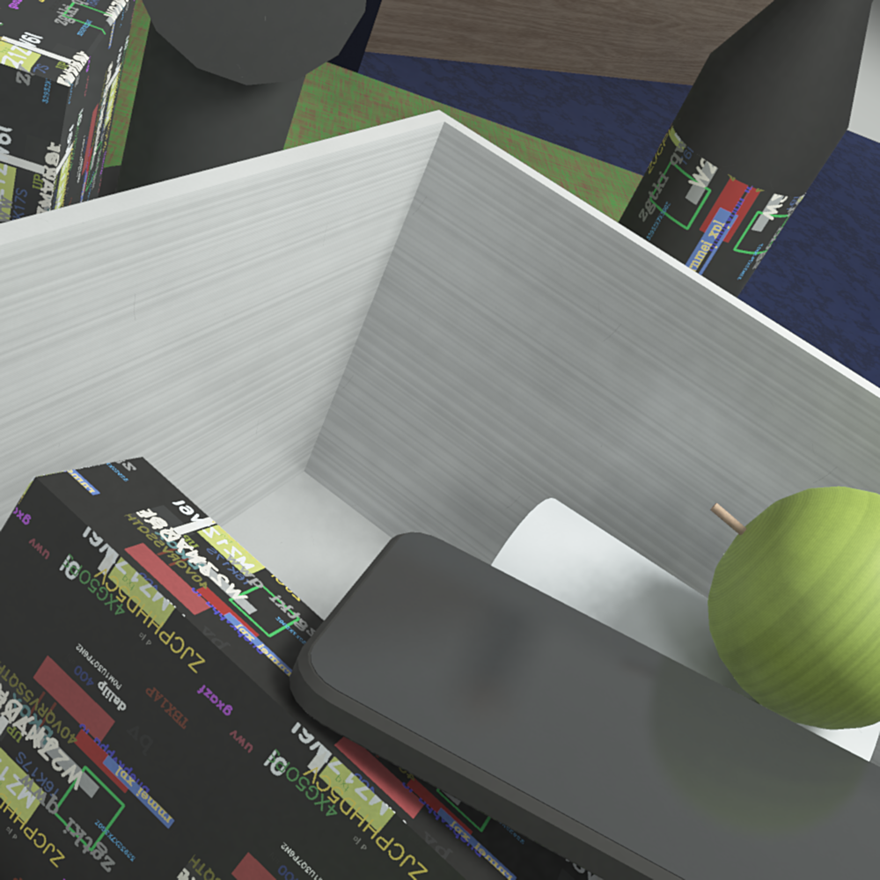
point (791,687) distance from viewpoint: 0.246 meters
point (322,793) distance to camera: 0.189 meters
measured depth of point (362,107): 0.783 meters
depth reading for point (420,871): 0.184 meters
